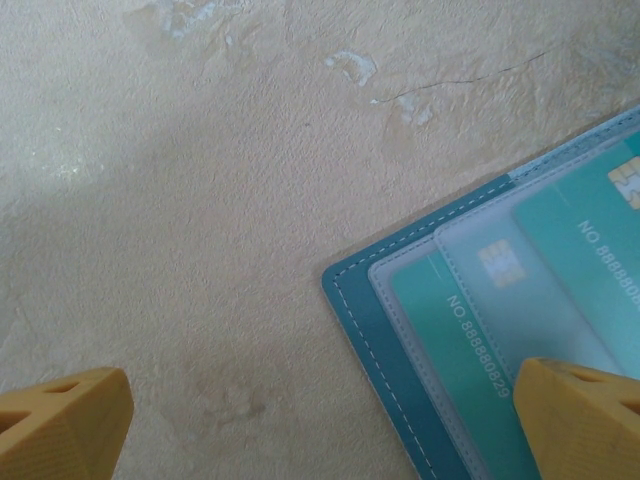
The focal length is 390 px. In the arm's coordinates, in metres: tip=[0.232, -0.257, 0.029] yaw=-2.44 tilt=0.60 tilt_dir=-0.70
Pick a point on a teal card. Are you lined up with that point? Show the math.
Teal card: pixel (461, 355)
Spot straight below the gripper: (325, 367)
Gap right in the picture ≈ 0.036 m
Gap up in the picture ≈ 0.004 m
Picture right, in the arm's axes = (cos(yaw), sin(yaw)) = (cos(-2.44), sin(-2.44)) = (-0.764, -0.645)
Picture up, in the arm's axes = (-sin(yaw), cos(yaw)) = (0.645, -0.764)
Move = gap right · picture right + gap up · picture up = 0.036 · (-0.764, -0.645) + 0.004 · (0.645, -0.764) = (-0.025, -0.026) m
Goal = tip + move = (0.232, -0.257) + (-0.025, -0.026) = (0.207, -0.283) m
Distance to move = √((-0.025)² + (-0.026)²) = 0.036 m
Lined up (within 0.02 m)? 0.036 ≥ 0.02, so no
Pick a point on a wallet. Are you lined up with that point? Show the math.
Wallet: pixel (521, 270)
Spot straight below the gripper: (325, 367)
Gap right in the picture ≈ 0.051 m
Gap up in the picture ≈ 0.026 m
Picture right, in the arm's axes = (cos(yaw), sin(yaw)) = (cos(-2.44), sin(-2.44)) = (-0.764, -0.645)
Picture up, in the arm's axes = (-sin(yaw), cos(yaw)) = (0.645, -0.764)
Move = gap right · picture right + gap up · picture up = 0.051 · (-0.764, -0.645) + 0.026 · (0.645, -0.764) = (-0.022, -0.053) m
Goal = tip + move = (0.232, -0.257) + (-0.022, -0.053) = (0.210, -0.310) m
Distance to move = √((-0.022)² + (-0.053)²) = 0.057 m
Lined up (within 0.02 m)? 0.057 ≥ 0.02, so no
